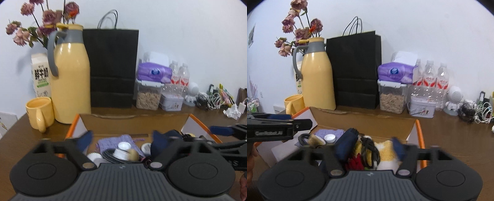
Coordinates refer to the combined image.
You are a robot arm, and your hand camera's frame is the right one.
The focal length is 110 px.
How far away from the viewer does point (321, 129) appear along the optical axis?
0.327 metres

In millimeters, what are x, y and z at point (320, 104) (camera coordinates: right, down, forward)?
(-197, -28, 416)

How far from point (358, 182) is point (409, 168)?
3.1cm

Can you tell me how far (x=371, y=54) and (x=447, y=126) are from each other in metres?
0.397

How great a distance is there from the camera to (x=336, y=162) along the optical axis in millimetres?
65

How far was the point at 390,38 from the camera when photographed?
45.3 centimetres

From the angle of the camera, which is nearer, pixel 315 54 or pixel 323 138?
pixel 323 138

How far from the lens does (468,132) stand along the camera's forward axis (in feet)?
1.021

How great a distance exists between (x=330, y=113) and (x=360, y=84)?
20.6 centimetres

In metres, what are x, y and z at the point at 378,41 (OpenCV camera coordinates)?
(0.032, -0.290, 0.411)

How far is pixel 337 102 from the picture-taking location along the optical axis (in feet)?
1.775

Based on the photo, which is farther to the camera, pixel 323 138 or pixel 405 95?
pixel 405 95

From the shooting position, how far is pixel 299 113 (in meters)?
0.291

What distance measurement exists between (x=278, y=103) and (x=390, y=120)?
4.008 ft

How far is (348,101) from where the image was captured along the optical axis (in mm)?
519

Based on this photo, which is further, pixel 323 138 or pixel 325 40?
pixel 325 40

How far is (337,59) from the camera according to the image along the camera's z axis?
0.466 m

